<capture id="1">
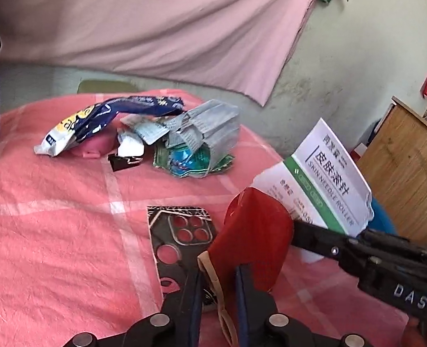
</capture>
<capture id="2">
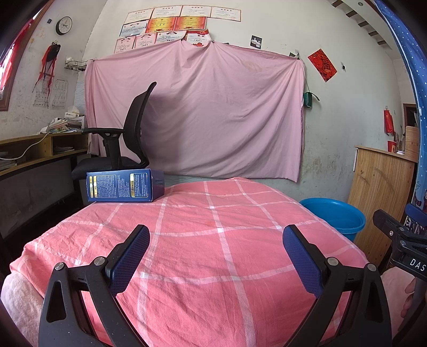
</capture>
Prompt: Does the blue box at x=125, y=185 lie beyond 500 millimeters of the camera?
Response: No.

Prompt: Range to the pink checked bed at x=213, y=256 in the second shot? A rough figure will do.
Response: About 203 millimeters.

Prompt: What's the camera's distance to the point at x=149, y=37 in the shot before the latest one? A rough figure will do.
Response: About 864 millimeters.

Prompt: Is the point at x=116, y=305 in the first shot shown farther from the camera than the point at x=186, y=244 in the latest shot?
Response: No.

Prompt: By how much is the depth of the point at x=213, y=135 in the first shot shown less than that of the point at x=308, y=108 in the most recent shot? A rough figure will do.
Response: 1005 millimeters.

